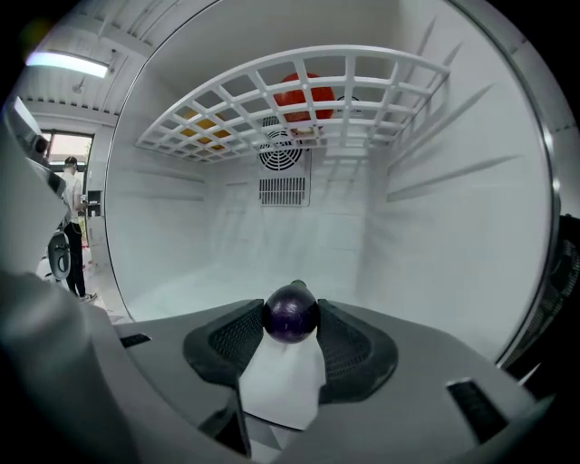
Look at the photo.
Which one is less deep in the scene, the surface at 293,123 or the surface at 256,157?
surface at 293,123

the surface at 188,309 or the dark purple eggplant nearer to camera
dark purple eggplant

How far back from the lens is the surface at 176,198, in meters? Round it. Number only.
0.21

